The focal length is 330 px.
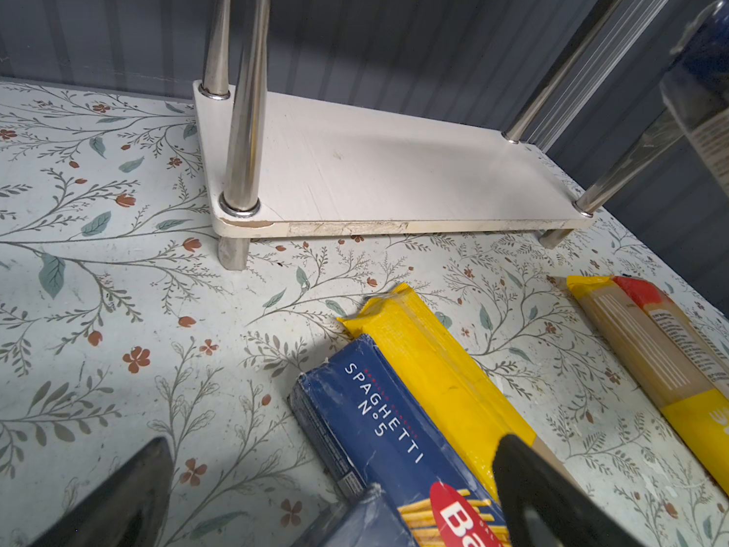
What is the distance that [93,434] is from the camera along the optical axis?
0.18 metres

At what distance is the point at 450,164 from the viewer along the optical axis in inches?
16.49

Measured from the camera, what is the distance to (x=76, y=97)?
0.33 m

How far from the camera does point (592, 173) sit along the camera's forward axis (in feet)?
2.57

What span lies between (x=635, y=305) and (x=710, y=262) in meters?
0.32

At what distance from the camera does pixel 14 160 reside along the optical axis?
0.26 metres

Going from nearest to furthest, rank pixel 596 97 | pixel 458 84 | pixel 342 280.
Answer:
1. pixel 342 280
2. pixel 458 84
3. pixel 596 97

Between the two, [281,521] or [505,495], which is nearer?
[505,495]

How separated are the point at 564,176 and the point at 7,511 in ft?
2.95

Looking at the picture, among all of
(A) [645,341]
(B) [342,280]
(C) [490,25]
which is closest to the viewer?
(B) [342,280]

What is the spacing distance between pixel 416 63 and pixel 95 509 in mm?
644

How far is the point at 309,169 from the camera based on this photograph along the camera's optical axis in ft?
0.99

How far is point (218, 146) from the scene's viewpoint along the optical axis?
271 mm

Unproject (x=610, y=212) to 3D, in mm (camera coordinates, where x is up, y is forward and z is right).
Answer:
(123, 747, 515)

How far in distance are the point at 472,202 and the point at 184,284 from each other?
0.994ft

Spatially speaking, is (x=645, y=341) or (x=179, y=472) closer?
(x=179, y=472)

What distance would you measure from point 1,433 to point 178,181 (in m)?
0.23

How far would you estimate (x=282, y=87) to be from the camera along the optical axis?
49.4 centimetres

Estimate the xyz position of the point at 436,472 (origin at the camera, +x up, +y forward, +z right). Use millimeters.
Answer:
(-111, 205, 42)

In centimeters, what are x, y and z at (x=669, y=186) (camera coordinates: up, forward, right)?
(15.3, 66.5, 56.1)

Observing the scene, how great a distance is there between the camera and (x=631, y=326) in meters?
0.41

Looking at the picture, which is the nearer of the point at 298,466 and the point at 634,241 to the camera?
the point at 298,466

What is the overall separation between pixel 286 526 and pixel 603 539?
0.18 meters
